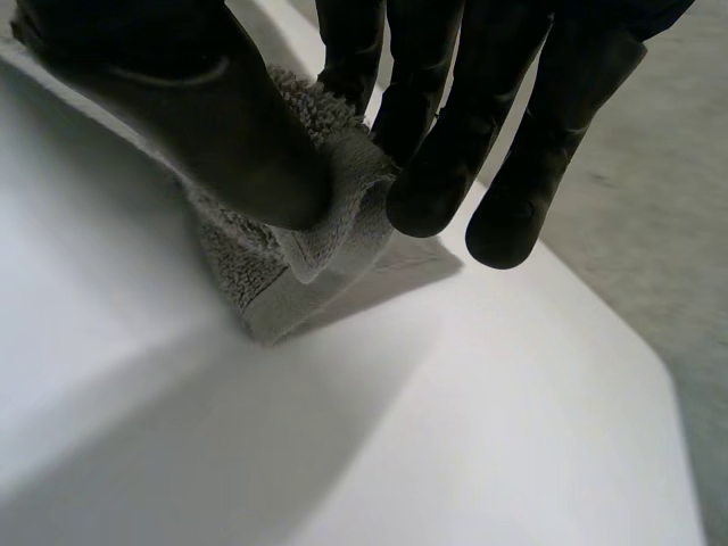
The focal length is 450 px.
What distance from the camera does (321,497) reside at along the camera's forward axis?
0.179 metres

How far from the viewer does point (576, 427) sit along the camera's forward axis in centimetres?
33.5

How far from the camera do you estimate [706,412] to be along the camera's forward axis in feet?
1.912

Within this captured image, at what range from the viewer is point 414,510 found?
0.202m

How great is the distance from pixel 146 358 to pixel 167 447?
1.43 inches

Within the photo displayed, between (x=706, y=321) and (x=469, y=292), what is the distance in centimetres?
38.8

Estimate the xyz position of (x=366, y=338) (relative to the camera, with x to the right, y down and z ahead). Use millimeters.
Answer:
(4, 40, 259)

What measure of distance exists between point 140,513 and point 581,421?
1.047ft

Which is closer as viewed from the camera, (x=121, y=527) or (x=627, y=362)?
(x=121, y=527)

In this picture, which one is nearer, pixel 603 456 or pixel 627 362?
pixel 603 456

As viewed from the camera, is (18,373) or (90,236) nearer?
(18,373)

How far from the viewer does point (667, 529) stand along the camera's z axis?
0.324 meters

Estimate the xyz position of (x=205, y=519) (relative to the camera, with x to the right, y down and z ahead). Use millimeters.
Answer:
(-52, 85, 151)

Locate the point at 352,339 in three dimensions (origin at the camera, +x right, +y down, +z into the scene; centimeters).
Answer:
(-0.4, 3.9, 25.1)

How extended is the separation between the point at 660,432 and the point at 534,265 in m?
0.209

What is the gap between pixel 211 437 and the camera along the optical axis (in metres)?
0.170

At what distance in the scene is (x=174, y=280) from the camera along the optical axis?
206 mm

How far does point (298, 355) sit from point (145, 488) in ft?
0.295

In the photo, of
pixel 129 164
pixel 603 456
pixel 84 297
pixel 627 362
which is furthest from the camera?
pixel 627 362

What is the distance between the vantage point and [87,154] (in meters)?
0.221

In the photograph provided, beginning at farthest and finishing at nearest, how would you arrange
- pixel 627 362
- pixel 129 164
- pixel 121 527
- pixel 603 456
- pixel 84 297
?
pixel 627 362 > pixel 603 456 > pixel 129 164 > pixel 84 297 > pixel 121 527

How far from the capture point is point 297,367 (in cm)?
21.5

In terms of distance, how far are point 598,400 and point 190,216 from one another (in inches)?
14.25
